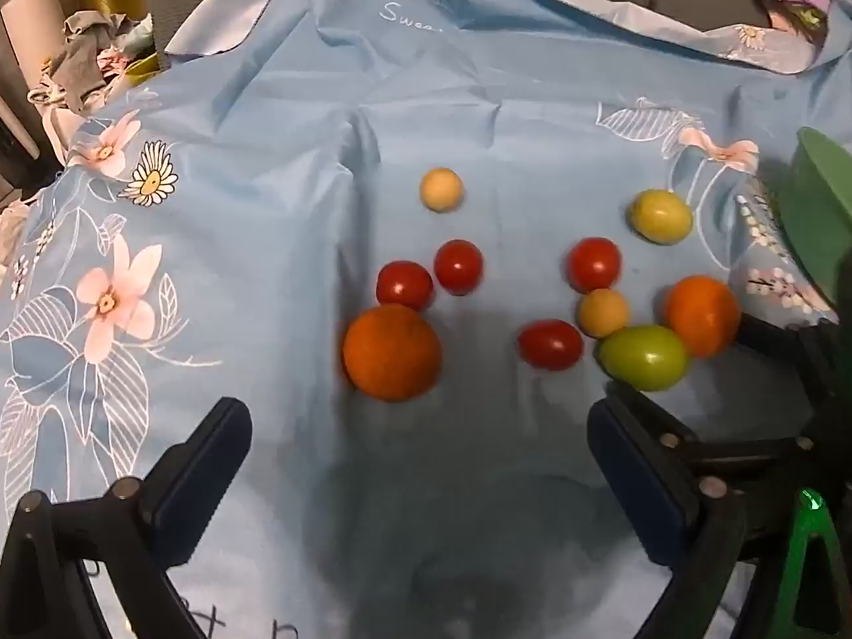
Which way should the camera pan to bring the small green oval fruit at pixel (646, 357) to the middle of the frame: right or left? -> right
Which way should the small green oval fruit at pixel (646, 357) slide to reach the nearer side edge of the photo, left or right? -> right
